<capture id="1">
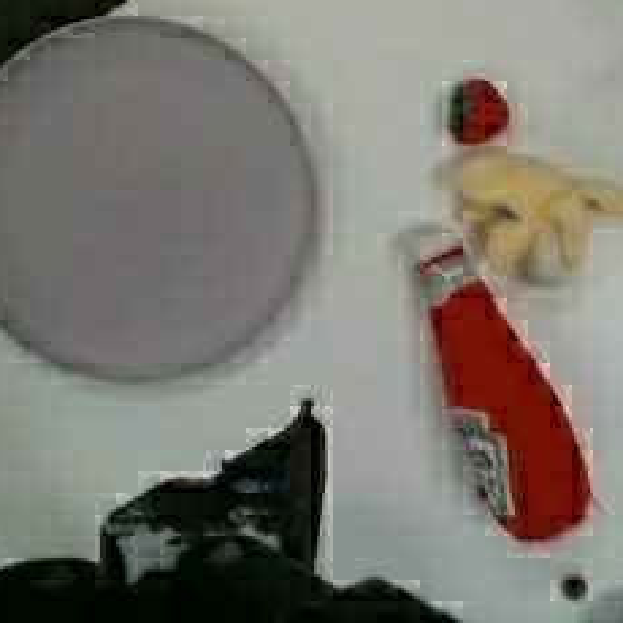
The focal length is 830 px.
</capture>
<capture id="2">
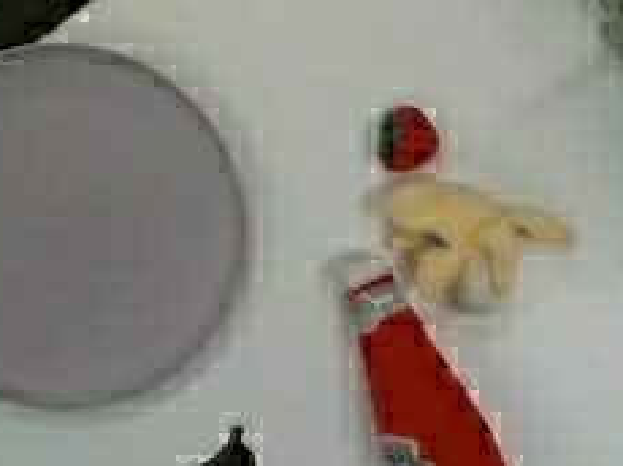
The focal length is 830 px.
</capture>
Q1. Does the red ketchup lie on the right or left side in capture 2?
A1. right

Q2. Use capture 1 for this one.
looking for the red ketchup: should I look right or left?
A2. right

